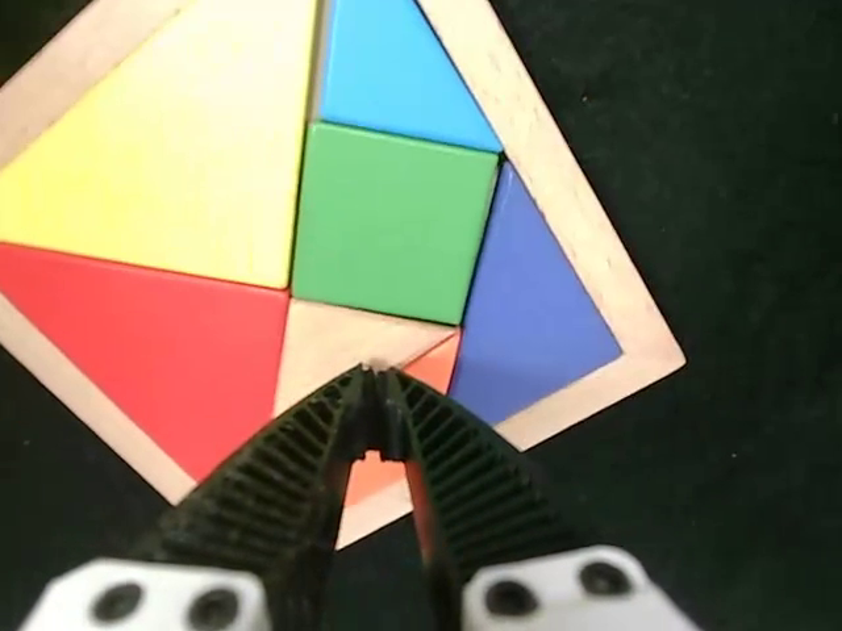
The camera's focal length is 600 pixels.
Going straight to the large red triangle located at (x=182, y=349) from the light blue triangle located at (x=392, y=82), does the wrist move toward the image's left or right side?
left
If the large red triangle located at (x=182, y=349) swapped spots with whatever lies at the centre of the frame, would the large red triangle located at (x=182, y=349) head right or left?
right
